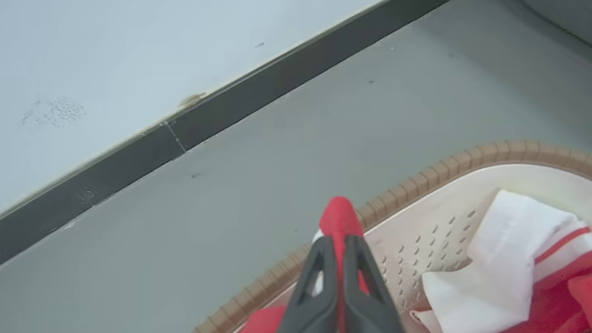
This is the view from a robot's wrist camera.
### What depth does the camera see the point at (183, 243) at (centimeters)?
Approx. 36.9 cm

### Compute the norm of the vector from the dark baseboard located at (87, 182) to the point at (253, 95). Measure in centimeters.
Approx. 19.1 cm

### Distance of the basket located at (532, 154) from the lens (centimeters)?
Approx. 18.0 cm

